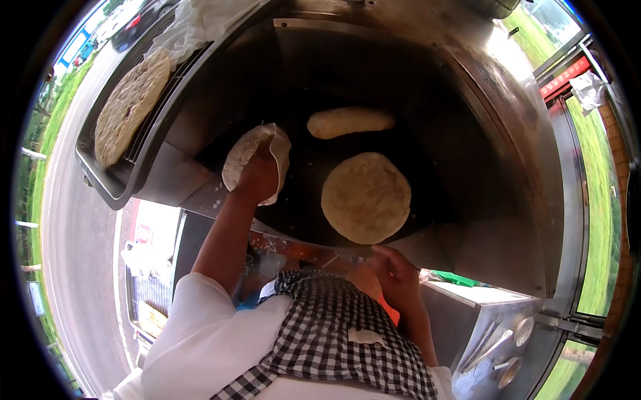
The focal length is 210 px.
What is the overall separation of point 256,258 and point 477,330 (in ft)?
4.342

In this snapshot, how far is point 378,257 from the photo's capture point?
0.367 metres

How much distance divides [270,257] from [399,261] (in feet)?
3.567

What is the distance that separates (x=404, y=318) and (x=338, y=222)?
24.2cm

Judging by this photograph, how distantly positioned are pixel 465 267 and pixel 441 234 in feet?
0.367

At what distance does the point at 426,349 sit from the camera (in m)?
0.308

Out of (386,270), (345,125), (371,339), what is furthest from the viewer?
(345,125)

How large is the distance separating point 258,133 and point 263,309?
402 mm

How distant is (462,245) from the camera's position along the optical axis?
43.9 centimetres

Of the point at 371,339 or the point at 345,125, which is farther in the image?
the point at 345,125

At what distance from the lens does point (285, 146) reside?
43.3 cm

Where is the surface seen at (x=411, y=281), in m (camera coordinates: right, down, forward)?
(0.143, 0.120, 0.321)

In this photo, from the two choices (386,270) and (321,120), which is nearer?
(386,270)

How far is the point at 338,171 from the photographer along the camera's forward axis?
0.453m

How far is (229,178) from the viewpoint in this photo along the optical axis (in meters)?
0.452

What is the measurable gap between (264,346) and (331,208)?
1.060ft

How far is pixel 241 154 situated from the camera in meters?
0.459

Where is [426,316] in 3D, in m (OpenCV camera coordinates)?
(0.183, 0.197, 0.319)

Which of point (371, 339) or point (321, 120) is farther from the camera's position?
point (321, 120)

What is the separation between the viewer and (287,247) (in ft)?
3.927

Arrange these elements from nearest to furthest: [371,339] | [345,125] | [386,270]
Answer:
[371,339] < [386,270] < [345,125]

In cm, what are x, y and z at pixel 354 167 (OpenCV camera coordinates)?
(5.8, -10.1, 45.3)

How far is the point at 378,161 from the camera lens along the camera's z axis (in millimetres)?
455
